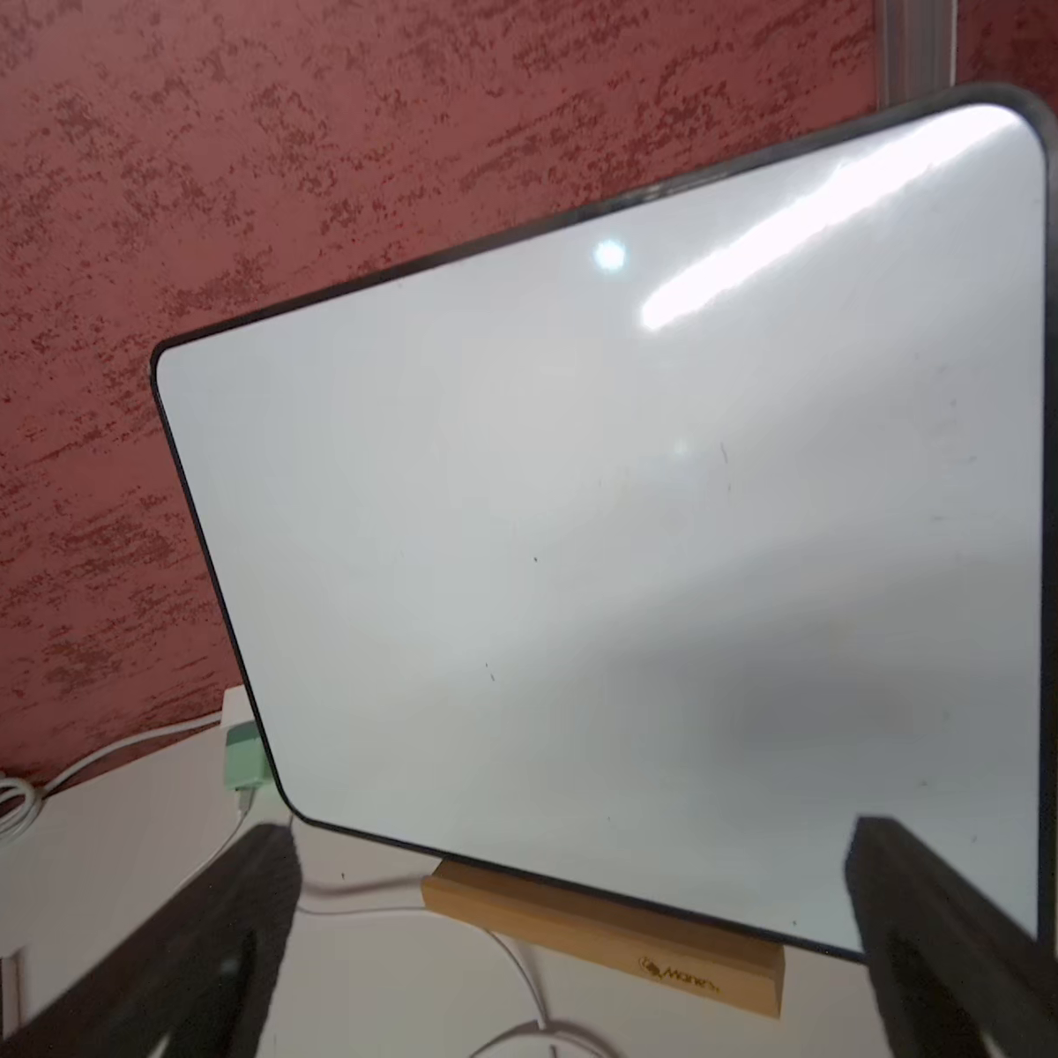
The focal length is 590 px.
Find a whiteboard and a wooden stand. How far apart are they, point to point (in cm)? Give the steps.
Whiteboard: at (624, 482), depth ≈ 23.8 cm
Wooden stand: at (718, 964), depth ≈ 26.1 cm
Offset in the image plane ≈ 20.1 cm
Depth offset = 26.1 - 23.8 = 2.3 cm
Distance = sqrt(offset in the image plane^2 + depth offset^2) = sqrt(20.1^2 + 2.3^2) = 20.2 cm
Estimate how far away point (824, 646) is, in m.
0.222
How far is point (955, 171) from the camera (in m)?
0.170
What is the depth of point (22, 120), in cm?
33.0
